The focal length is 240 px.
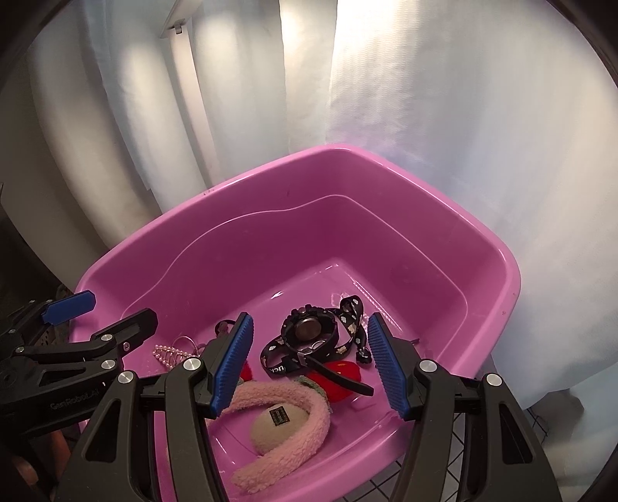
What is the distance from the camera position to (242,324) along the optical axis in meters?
0.108

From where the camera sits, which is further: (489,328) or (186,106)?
(186,106)

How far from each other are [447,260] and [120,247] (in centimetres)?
31.9

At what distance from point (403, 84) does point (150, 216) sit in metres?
0.478

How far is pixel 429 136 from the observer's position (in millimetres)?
177

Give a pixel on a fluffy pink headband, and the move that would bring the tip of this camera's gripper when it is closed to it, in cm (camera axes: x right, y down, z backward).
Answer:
(313, 430), offset (0.1, 9.2, -2.2)

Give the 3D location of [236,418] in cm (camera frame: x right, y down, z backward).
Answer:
(-9.1, 19.3, -24.0)

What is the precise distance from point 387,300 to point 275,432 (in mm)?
222

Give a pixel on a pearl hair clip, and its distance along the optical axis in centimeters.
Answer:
(170, 353), 24.5 centimeters

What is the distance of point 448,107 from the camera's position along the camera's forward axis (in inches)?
5.78

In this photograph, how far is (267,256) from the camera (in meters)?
0.302

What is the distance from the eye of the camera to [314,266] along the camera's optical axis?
36.5 centimetres

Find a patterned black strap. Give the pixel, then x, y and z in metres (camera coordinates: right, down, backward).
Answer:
(350, 326), at (0.053, 0.083, -0.302)

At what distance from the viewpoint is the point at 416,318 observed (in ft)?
0.895

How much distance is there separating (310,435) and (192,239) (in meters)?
0.213

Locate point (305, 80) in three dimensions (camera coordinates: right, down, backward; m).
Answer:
(-0.006, -0.245, -0.249)

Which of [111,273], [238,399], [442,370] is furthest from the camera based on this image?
[238,399]

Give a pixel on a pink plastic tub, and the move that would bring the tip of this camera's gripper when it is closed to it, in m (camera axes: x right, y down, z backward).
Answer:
(483, 247), offset (0.141, -0.050, -0.027)

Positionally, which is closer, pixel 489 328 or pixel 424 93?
pixel 489 328

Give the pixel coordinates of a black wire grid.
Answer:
[455, 446]

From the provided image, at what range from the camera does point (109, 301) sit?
186mm

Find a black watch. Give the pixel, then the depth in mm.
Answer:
[309,328], 278 mm

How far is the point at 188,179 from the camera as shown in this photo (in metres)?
0.358
